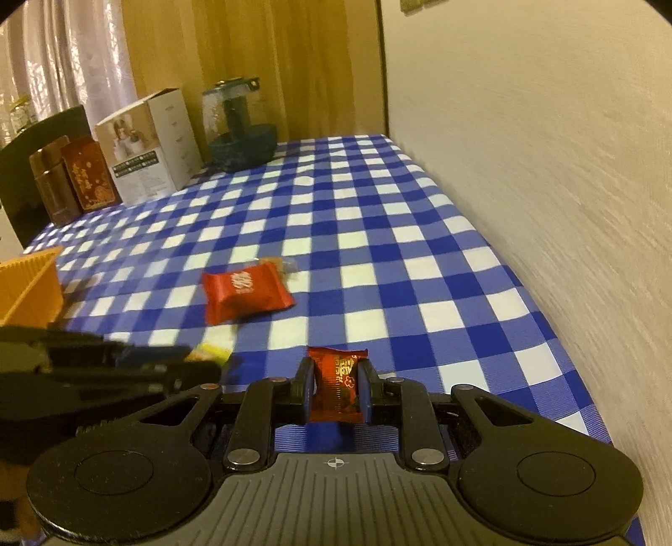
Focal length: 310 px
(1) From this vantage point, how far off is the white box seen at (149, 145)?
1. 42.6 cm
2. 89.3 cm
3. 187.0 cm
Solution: 1.
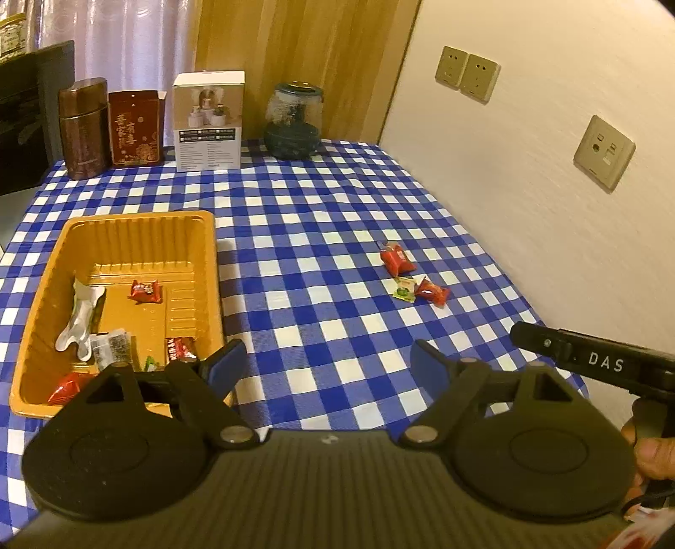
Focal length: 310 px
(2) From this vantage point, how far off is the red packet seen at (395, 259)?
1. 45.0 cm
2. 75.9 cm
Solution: 1.
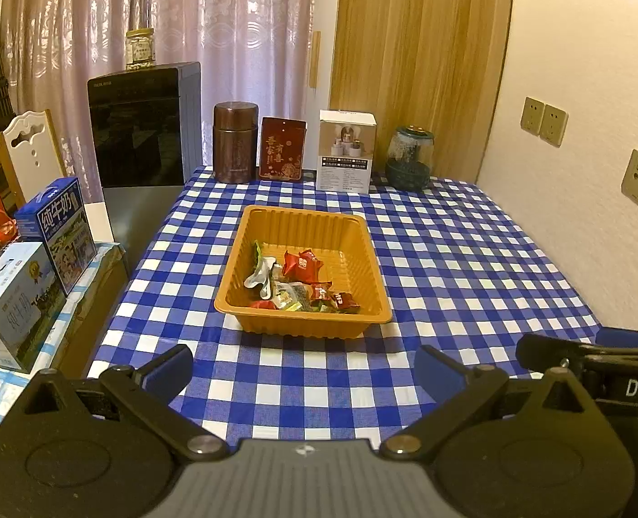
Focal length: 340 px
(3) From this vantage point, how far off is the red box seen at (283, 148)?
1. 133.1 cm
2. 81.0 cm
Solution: 2.
